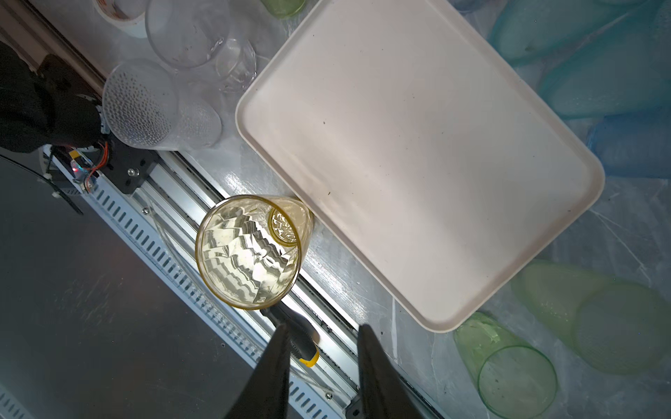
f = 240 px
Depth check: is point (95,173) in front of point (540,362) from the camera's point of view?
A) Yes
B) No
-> B)
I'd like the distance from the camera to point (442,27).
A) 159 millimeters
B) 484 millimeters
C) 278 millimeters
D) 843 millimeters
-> C)
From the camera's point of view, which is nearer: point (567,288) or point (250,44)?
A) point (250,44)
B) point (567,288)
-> B)
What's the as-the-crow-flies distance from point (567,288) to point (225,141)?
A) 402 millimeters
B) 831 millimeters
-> A)
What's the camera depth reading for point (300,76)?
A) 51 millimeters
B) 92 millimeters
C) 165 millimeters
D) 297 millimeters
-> D)
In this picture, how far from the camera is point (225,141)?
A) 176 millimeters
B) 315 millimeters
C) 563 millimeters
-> B)
